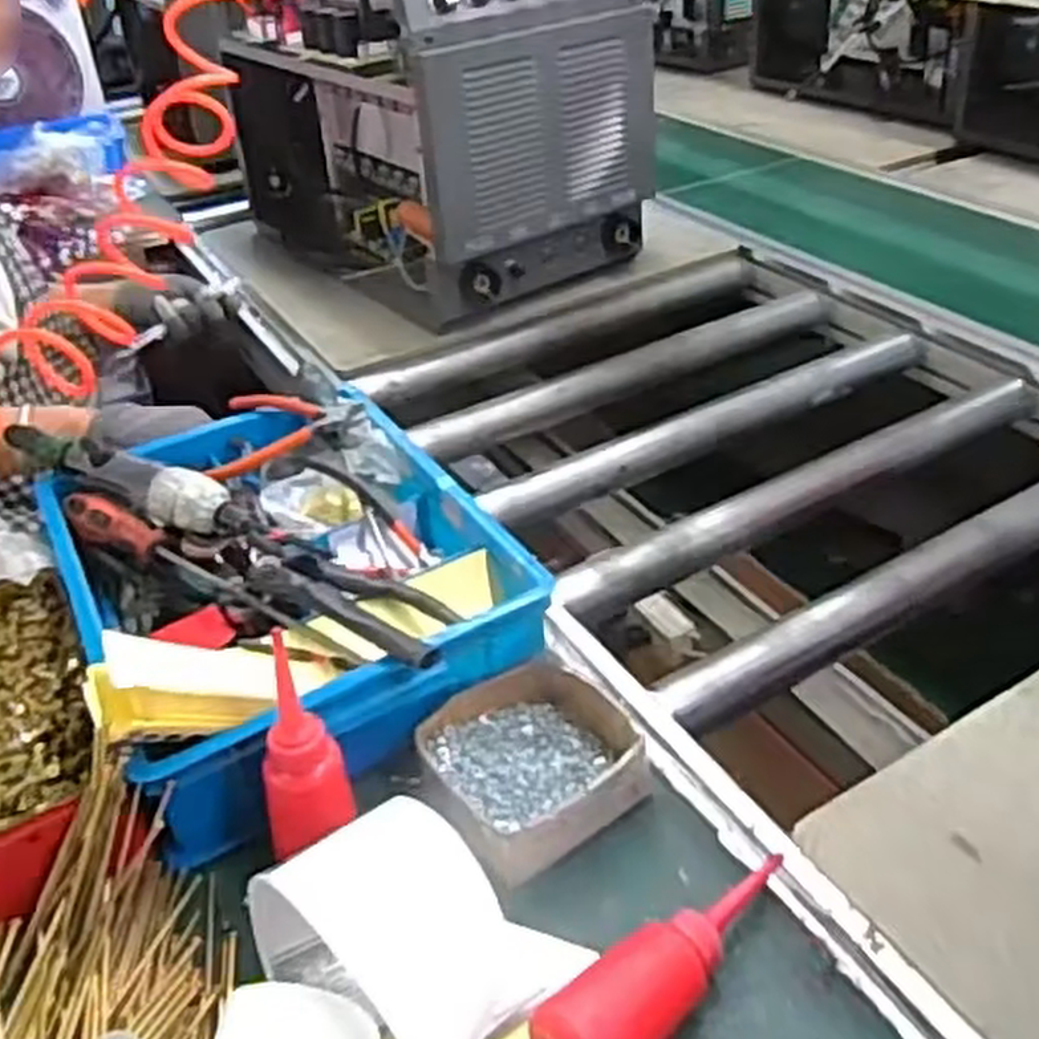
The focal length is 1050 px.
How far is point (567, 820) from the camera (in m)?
0.634
